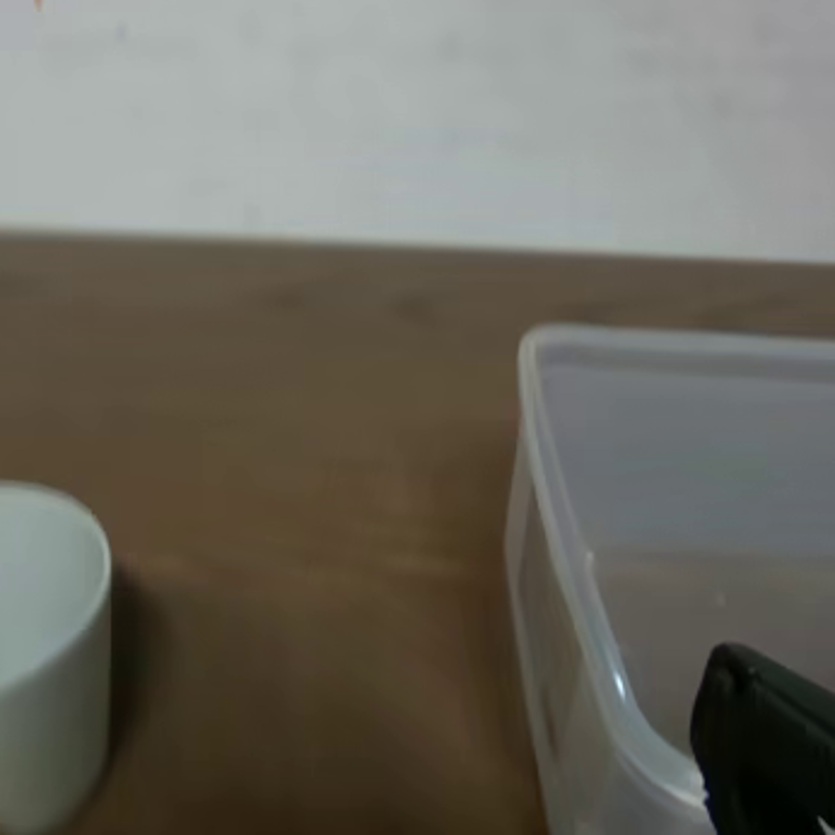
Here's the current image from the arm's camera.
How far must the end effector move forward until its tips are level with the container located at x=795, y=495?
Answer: Looks like 7.7 in.
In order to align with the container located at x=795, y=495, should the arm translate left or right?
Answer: Right, that's it.
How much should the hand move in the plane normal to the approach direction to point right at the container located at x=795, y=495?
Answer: Go 7.7 in to the right and 3.8 in down.
